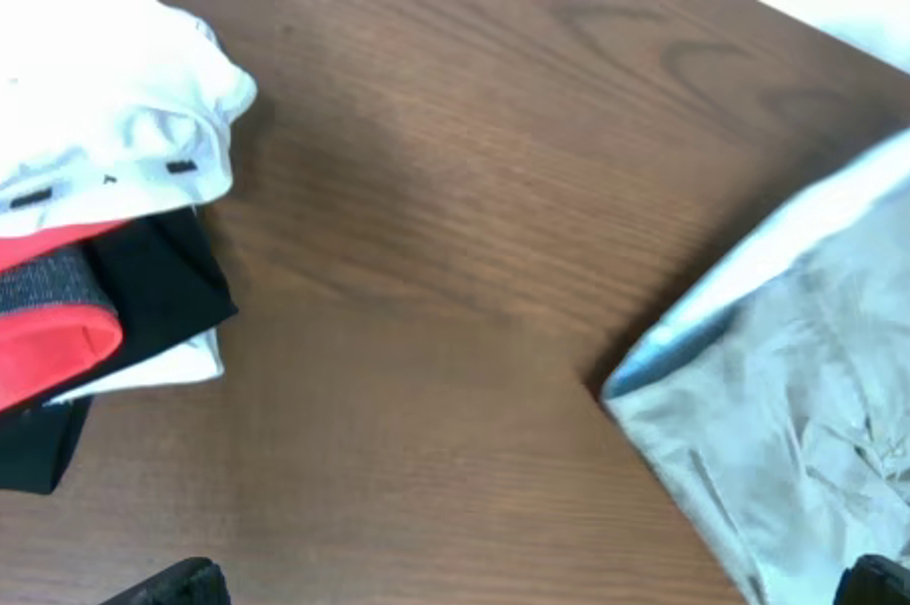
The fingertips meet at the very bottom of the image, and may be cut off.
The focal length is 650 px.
In the gripper's frame of reference, is the fabric at [105, 117] up or down from the jaws' axis, and how much, in mm?
Answer: up: 50
Which way should the end effector shift to line up with the fabric at [105, 117], left or right?
Answer: left
how far ahead along the gripper direction is the fabric at [105, 117]
I need it in mm. Number only.
Answer: 169
